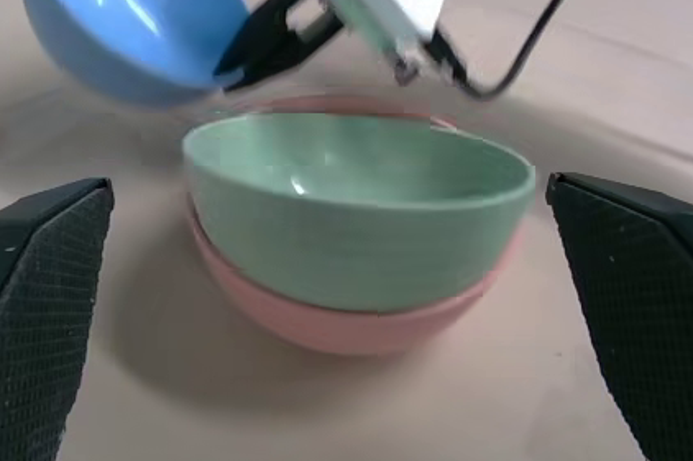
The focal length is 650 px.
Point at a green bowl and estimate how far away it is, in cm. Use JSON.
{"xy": [344, 212], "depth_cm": 19.3}
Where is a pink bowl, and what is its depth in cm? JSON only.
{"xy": [311, 327], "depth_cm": 22.0}
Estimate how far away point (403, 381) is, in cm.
25.3
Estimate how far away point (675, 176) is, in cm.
35.6
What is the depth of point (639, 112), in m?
0.403
